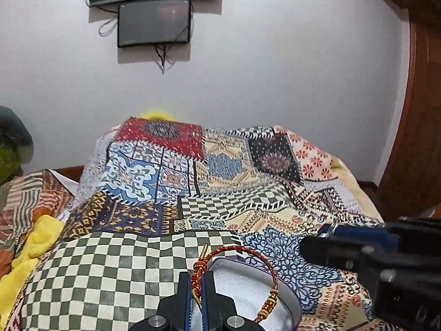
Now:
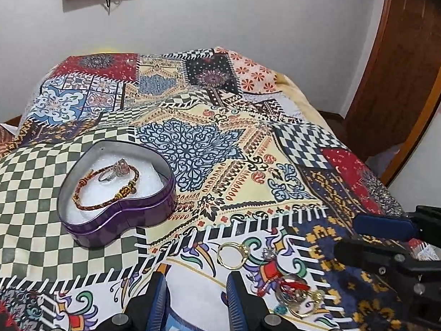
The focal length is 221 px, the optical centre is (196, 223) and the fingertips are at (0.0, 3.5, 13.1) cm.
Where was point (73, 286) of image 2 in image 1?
out of view
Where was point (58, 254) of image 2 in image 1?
out of view
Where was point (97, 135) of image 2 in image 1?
[200, 239]
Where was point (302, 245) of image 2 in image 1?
out of view
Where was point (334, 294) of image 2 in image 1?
out of view
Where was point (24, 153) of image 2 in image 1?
[113, 244]
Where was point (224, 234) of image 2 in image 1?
out of view
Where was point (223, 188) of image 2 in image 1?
[335, 316]
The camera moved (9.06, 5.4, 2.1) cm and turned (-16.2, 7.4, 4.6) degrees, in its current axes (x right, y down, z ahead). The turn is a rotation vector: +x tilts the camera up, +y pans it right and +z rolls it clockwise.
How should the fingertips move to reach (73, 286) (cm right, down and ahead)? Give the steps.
Match in image 1: out of view, so can't triangulate
Depth by eye ≈ 14.8 cm
Right of the camera ≈ -9.6 cm
Down from the camera ≈ 5.0 cm
Offset = (right, down, depth) - fingertips = (-9.6, 5.0, 14.8) - (0.0, 3.5, 13.1) = (-9.6, 1.5, 1.7) cm
Would closing now pinch that exact spot? no
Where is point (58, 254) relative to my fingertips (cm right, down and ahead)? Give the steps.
Match in image 1: out of view, so can't triangulate
Depth by eye ≈ 16.1 cm
Right of the camera ≈ -11.8 cm
Down from the camera ≈ 2.6 cm
Offset = (right, down, depth) - fingertips = (-11.8, 2.6, 16.1) - (0.0, 3.5, 13.1) = (-11.8, -0.9, 3.0) cm
Would closing now pinch that exact spot? no
